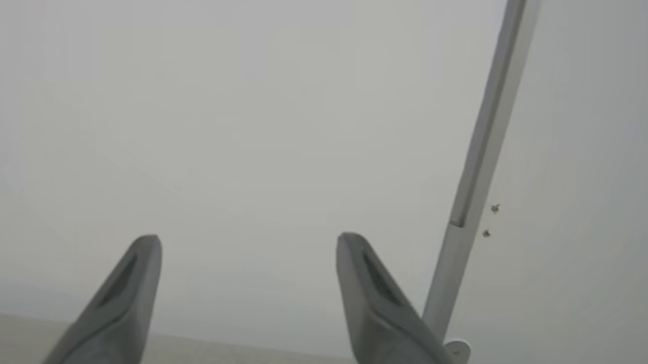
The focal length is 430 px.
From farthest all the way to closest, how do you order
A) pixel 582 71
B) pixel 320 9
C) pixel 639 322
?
pixel 639 322 > pixel 582 71 > pixel 320 9

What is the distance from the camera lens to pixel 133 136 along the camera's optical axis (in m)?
0.500

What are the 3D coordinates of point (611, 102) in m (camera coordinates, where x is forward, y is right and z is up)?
(0.593, 0.351, 0.099)

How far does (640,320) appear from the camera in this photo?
2.313 feet

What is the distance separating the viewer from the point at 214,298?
59.0 centimetres

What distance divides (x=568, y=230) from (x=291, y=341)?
40.7 centimetres

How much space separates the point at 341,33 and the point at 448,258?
336 mm

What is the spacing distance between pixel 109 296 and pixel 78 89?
0.484 m

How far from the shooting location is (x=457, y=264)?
0.634 meters

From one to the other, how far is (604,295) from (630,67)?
31.8 cm

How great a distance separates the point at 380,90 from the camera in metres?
0.523

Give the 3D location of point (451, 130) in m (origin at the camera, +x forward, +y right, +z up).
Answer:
(0.552, 0.151, 0.062)

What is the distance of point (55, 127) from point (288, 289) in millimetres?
374

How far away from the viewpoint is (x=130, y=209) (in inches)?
20.95

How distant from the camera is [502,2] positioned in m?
0.511

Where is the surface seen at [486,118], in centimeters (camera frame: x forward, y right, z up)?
(56.9, 19.5, 7.8)

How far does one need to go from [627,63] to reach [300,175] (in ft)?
1.362

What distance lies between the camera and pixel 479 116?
0.564 metres

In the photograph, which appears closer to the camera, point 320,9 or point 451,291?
point 320,9

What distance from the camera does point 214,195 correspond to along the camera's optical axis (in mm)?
542

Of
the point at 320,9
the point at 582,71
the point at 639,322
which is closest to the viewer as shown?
the point at 320,9

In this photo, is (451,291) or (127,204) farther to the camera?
(451,291)

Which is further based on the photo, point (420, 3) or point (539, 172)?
point (539, 172)
